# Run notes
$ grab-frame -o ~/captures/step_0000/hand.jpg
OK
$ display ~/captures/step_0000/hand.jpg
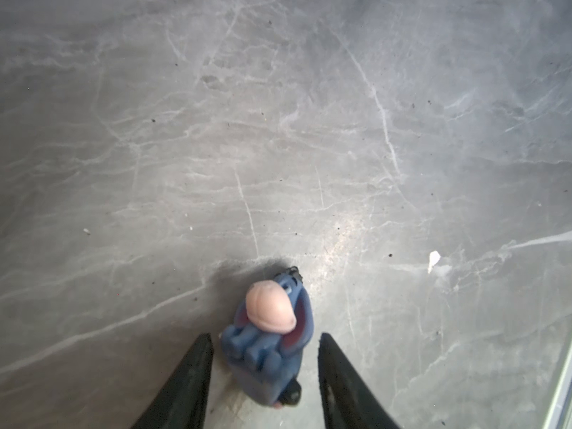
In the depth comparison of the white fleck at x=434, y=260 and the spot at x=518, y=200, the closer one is the white fleck at x=434, y=260.
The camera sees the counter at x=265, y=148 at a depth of 12.1cm.
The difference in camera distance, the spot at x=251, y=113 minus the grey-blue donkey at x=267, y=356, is 3.4cm.
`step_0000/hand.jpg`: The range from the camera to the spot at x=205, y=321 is 10.6cm.
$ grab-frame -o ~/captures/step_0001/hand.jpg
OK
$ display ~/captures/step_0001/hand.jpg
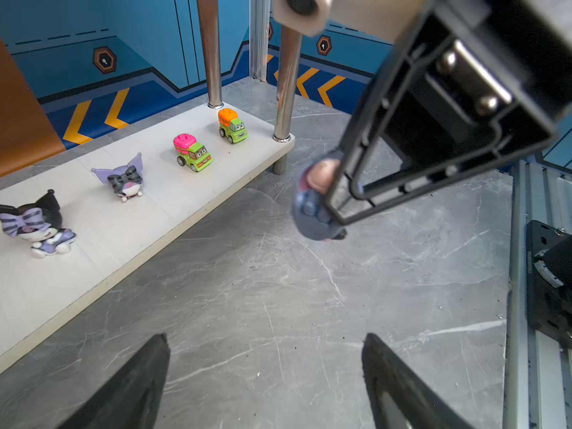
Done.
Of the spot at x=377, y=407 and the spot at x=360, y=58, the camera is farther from the spot at x=360, y=58.
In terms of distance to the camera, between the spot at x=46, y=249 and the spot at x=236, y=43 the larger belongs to the spot at x=236, y=43.
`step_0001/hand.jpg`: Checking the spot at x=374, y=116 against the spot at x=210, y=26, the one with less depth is the spot at x=374, y=116.
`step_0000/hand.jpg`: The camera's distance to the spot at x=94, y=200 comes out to 9.3cm.
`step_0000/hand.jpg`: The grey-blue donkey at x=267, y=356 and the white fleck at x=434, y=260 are 11.9cm apart.
